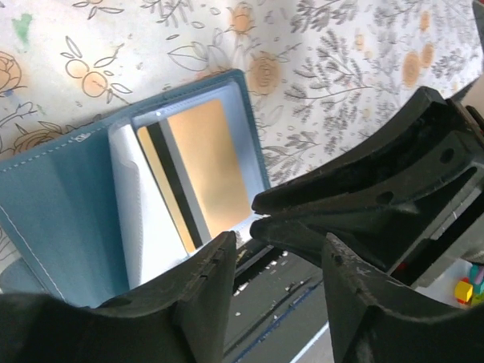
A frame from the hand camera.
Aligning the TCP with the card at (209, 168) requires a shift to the left.
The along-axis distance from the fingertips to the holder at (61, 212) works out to 13 millimetres.
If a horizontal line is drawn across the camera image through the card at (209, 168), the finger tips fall below it.
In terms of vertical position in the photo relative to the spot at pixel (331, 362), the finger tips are further up.
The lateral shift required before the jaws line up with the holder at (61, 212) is 99 millimetres to the left.
